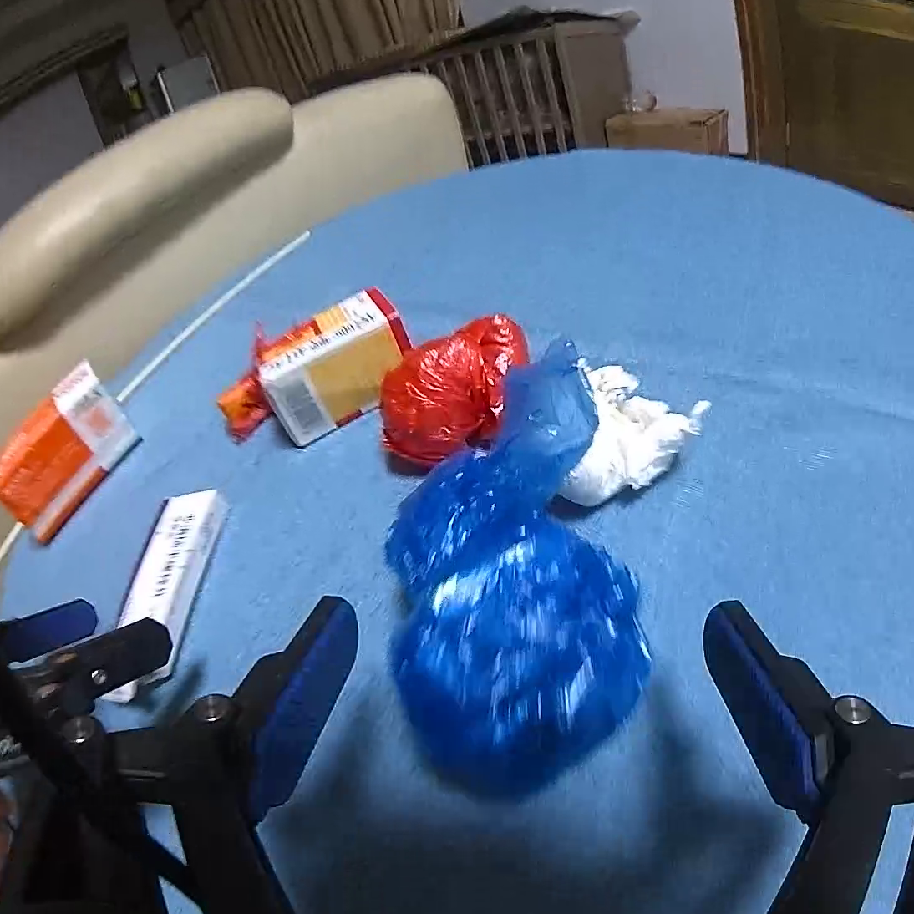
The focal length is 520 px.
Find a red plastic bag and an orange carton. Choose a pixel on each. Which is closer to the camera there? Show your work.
Red plastic bag: pixel (444, 393), depth: about 22.4 cm
Orange carton: pixel (78, 434), depth: about 28.7 cm
Compare the depths: 22.4 < 28.7
Closer: red plastic bag
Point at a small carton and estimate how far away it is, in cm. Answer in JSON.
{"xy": [318, 374], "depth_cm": 26.2}
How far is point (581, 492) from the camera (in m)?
0.196
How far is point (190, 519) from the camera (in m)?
0.230
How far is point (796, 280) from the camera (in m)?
0.301
